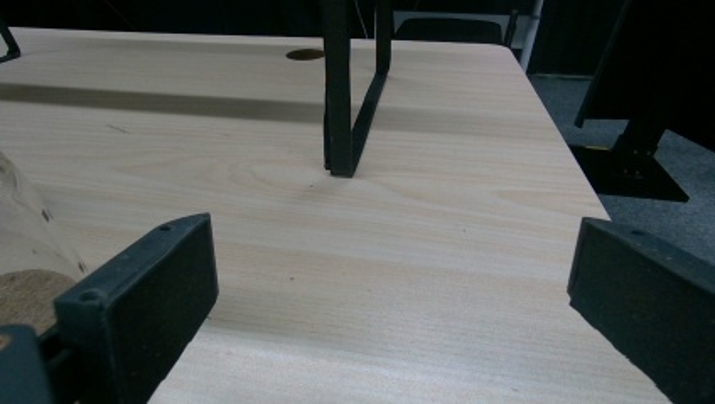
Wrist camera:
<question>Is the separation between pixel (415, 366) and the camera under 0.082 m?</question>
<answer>no</answer>
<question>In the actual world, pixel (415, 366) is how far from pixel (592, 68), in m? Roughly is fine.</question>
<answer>The segment joining pixel (415, 366) and pixel (592, 68) has a length of 2.48 m.</answer>
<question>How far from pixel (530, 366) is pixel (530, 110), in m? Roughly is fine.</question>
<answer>The vector from pixel (530, 110) to pixel (530, 366) has a length of 0.24 m.</answer>
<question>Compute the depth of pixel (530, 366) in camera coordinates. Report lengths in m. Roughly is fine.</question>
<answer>Measured from the camera, pixel (530, 366) is 0.13 m away.</answer>
